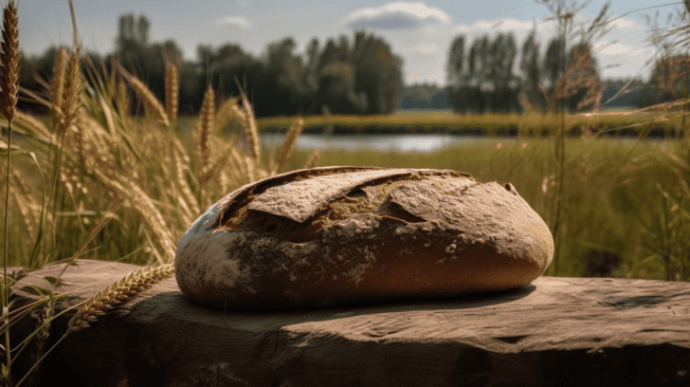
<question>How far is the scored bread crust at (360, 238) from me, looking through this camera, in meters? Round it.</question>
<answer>Close to 0.47m.</answer>
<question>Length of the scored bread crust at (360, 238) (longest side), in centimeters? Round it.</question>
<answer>It's about 28cm long.</answer>
